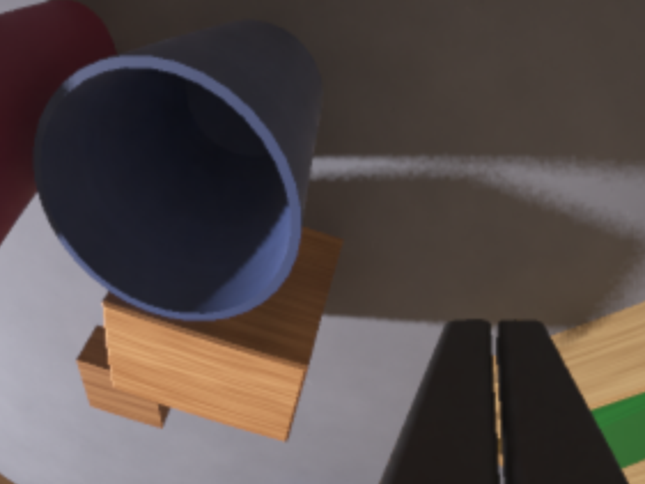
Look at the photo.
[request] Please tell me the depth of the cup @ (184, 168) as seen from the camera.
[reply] 22.3 cm.
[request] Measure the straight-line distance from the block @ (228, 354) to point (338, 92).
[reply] 10.9 cm.
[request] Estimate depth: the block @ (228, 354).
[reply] 20.0 cm.
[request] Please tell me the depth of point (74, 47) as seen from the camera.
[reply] 19.7 cm.
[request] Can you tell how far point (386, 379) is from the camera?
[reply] 31.4 cm.
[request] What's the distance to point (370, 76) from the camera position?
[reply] 21.2 cm.
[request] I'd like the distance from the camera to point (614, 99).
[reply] 19.3 cm.
